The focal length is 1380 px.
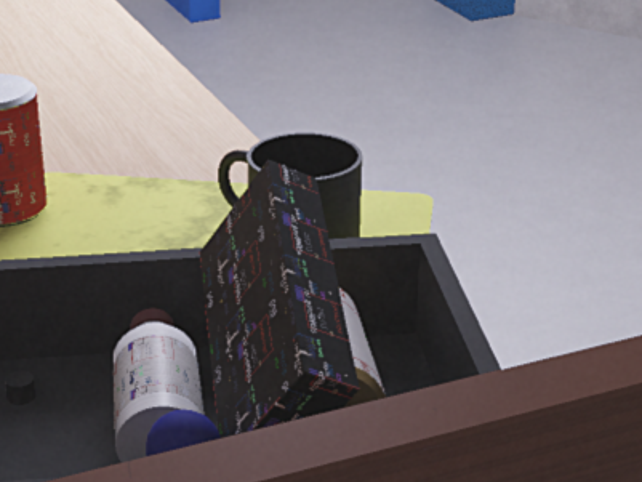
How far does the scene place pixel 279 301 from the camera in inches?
30.19

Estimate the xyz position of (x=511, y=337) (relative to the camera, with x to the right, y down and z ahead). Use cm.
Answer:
(28.9, 14.7, 212.7)

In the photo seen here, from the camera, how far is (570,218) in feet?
8.134

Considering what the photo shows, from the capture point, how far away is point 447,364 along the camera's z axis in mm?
888

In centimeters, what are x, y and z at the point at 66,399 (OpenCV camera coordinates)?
(-16.9, 10.5, 90.2)

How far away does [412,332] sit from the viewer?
981 mm

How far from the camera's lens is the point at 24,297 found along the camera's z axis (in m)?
0.922

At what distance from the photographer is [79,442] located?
2.820ft

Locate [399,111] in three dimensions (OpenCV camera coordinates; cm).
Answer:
(16.3, -27.1, 291.0)

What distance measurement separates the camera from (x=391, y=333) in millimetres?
979

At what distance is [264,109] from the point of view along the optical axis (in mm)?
2917

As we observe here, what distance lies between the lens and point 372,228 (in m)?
1.130
